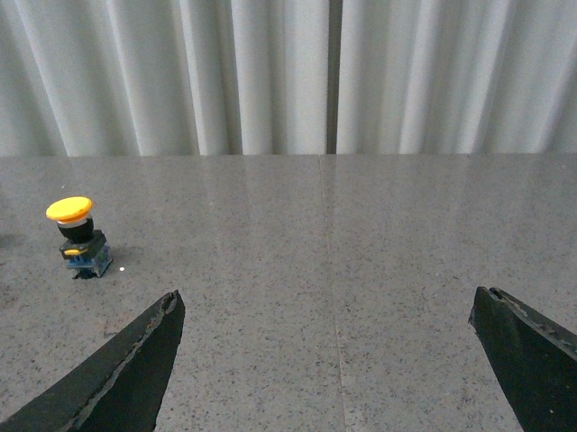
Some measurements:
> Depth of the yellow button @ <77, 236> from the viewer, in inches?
About 13.3in.
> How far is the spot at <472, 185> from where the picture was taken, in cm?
The spot at <472, 185> sits about 54.8cm away.
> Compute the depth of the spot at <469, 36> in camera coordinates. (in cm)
I'd say 58.9cm.
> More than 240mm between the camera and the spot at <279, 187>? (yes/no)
yes
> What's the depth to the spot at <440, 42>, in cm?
The camera is 58.5cm from the spot at <440, 42>.
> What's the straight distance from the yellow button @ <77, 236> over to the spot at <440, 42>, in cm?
It comes to 59.8cm.
